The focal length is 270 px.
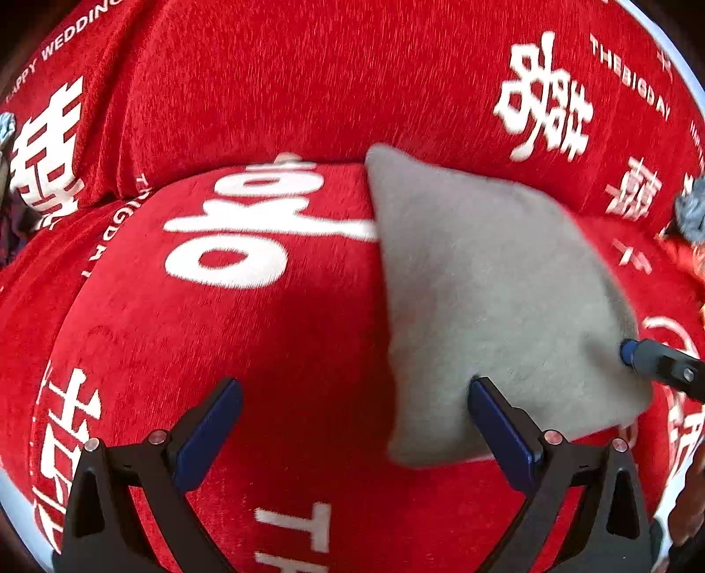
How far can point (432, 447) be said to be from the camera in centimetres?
10.3

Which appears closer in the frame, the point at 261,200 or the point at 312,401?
the point at 312,401

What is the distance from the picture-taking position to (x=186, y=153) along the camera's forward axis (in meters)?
0.275

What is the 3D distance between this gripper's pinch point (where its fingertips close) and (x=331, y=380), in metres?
0.028

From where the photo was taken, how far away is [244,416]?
5.34 inches

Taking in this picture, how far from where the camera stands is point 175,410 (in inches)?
5.19

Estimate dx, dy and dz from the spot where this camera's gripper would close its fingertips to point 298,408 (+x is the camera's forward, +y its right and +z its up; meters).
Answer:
(0.011, -0.032, -0.025)

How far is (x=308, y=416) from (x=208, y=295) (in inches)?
4.65

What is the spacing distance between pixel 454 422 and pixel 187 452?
0.340ft

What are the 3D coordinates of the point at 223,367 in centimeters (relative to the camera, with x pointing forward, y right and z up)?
(15.2, -8.2, -4.1)

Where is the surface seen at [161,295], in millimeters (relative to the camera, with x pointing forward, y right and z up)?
(182, -160, 5)

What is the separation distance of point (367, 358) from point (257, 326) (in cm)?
7.5

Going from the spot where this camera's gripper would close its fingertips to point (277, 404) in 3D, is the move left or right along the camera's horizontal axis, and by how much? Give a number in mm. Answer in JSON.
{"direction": "left", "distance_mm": 44}

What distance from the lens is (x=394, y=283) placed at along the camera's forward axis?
170 millimetres

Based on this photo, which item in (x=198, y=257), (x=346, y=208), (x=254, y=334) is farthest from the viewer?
(x=346, y=208)

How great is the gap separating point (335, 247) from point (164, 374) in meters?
0.163

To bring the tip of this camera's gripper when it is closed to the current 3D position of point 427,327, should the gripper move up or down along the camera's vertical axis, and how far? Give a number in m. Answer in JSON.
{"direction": "up", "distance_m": 0.021}

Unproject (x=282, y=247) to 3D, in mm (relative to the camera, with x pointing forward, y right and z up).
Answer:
(217, -61, 44)

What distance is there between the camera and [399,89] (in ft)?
0.747

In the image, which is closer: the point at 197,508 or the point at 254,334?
the point at 197,508

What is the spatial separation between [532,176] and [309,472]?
0.441 meters

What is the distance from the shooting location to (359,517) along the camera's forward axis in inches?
4.25

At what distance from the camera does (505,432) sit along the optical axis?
7.6 centimetres

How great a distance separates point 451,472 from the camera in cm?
12.1

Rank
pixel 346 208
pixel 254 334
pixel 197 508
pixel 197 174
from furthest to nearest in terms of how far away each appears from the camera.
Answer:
pixel 197 174 > pixel 346 208 > pixel 254 334 > pixel 197 508

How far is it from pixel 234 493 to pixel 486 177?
44.2cm
